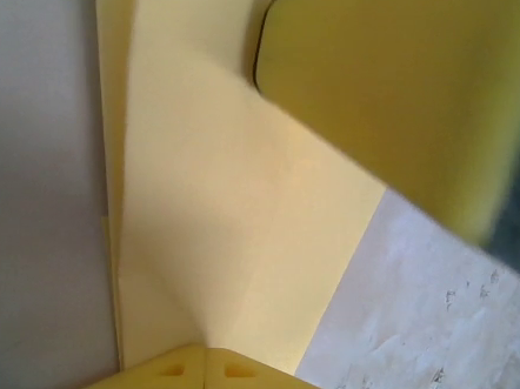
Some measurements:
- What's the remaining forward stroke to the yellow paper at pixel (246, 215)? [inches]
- About 0.4 in, forward only.
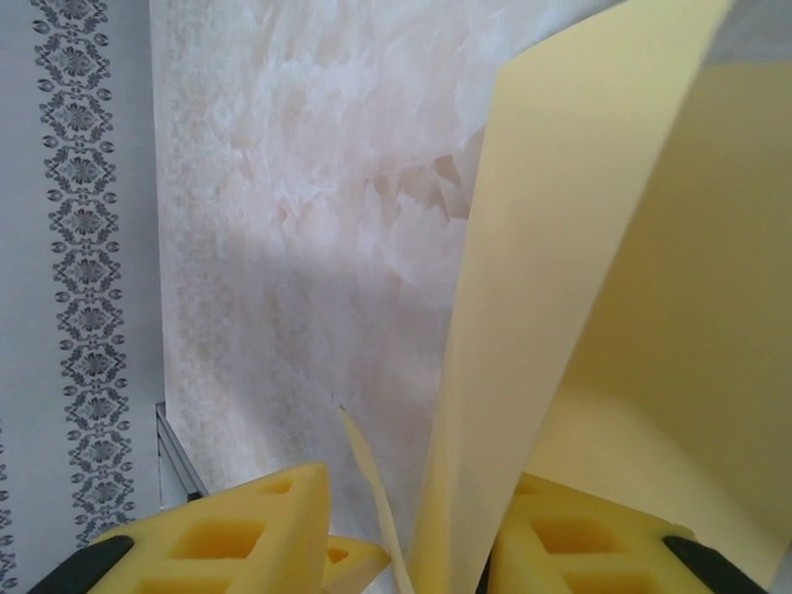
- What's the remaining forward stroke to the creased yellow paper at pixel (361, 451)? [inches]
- About 3.7 in, forward only.
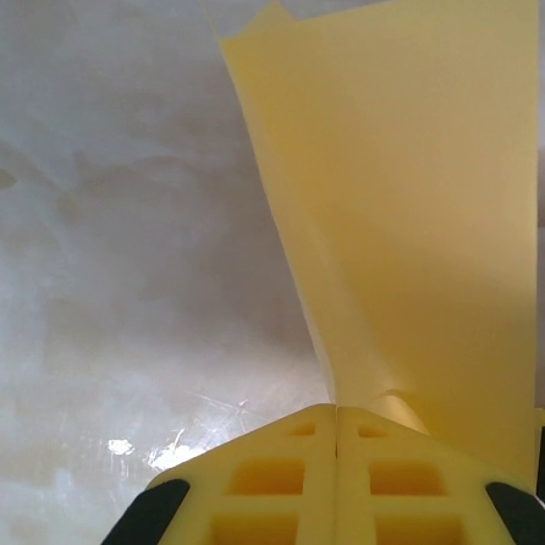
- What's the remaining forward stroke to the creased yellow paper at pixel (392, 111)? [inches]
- About 2.4 in, forward only.
